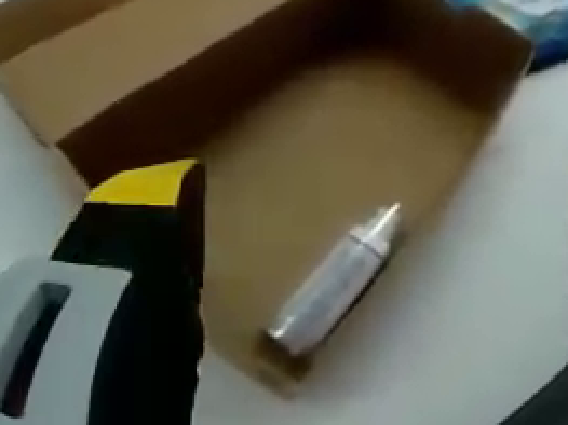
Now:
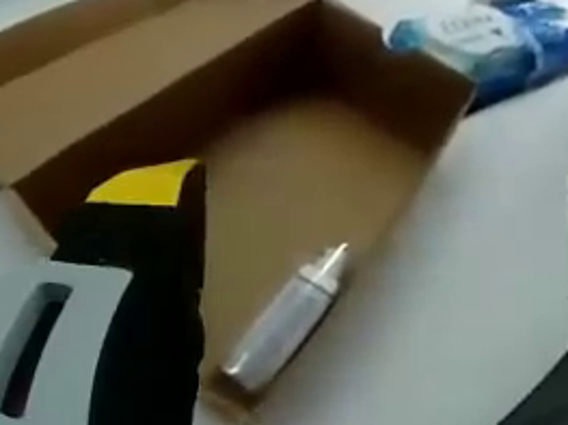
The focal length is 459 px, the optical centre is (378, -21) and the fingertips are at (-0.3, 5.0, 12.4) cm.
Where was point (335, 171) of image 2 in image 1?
[391, 129]
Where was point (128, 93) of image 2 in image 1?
[179, 48]
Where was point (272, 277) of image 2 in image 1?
[323, 237]
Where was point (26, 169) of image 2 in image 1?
[72, 126]
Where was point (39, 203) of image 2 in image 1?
[84, 164]
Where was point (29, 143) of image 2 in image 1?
[73, 100]
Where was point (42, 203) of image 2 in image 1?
[86, 164]
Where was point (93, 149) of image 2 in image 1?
[145, 104]
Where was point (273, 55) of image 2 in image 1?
[330, 8]
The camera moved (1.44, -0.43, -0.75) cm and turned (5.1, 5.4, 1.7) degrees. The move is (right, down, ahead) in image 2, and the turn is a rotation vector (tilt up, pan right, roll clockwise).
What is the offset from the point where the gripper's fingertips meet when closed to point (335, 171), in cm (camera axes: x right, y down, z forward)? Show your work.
In image 1: (391, 129)
Lens distortion: too large to triangulate
Depth ~ 33.5 cm
Right of the camera ~ -3.3 cm
Down from the camera ~ 15.0 cm
From the fingertips = (right, down, depth) - fingertips = (-3.3, 15.0, 33.5) - (-0.3, 5.0, 12.4) = (-3.0, 10.0, 21.1) cm
Would closing now pinch that exact spot? no
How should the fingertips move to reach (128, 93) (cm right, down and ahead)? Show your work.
In image 1: (179, 48)
Lens distortion: too large to triangulate
Depth ~ 24.2 cm
Right of the camera ~ -15.1 cm
Down from the camera ~ 6.9 cm
From the fingertips = (right, down, depth) - fingertips = (-15.1, 6.9, 24.2) - (-0.3, 5.0, 12.4) = (-14.8, 1.9, 11.8) cm
Would closing now pinch that exact spot? no
